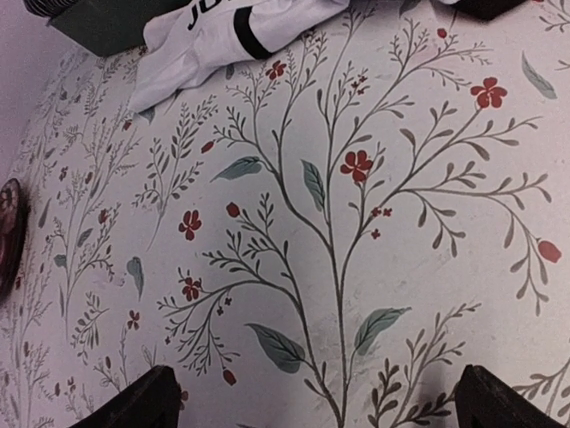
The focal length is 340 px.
L/R of the white black-lettered cloth briefs at column 290, row 17 w.r.t. gripper - Left.
Image up/down needed from the tool axis for the white black-lettered cloth briefs at column 290, row 17 - Up.
